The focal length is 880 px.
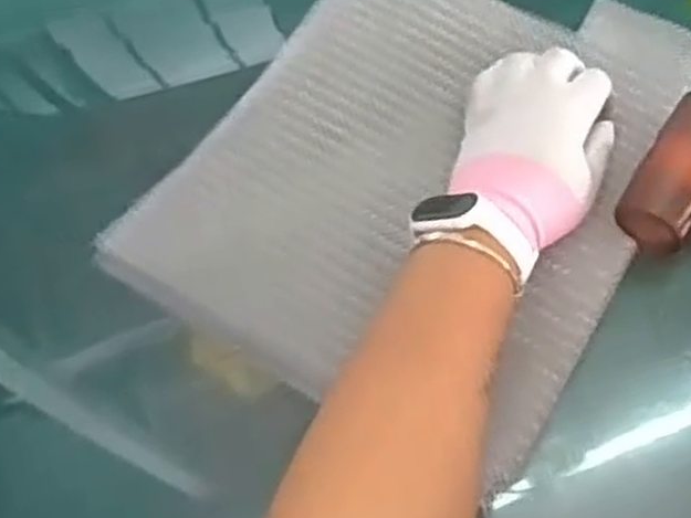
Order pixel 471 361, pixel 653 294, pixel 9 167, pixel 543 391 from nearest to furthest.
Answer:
pixel 471 361 < pixel 543 391 < pixel 653 294 < pixel 9 167

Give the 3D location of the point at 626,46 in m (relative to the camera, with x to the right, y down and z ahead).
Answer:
(0.189, -0.144, 0.568)

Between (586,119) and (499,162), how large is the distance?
0.195ft

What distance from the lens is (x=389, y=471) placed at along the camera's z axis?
37.5 centimetres

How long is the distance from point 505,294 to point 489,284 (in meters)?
0.01

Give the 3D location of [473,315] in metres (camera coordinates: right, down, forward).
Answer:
(0.064, 0.028, 0.439)

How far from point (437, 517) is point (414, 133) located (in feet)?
0.87

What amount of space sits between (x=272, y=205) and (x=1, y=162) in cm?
54.0

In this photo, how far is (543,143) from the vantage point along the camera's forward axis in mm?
487

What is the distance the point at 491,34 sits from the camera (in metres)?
0.59

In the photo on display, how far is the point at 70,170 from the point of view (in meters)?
1.04

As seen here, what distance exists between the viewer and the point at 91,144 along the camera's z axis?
3.427 feet

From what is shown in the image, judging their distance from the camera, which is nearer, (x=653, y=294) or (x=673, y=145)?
(x=673, y=145)

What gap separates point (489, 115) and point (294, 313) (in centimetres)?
16.1

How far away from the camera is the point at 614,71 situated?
22.13 inches

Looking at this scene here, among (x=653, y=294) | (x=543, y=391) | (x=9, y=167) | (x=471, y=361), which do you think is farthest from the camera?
(x=9, y=167)

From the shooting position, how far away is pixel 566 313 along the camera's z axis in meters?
0.50

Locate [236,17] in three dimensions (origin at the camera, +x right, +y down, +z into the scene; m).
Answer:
(-0.147, -0.341, 1.281)

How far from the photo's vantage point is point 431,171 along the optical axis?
1.817ft

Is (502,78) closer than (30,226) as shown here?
Yes

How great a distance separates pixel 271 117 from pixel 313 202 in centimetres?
6.8

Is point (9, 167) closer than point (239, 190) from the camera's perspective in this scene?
No

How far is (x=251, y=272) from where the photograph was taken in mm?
542
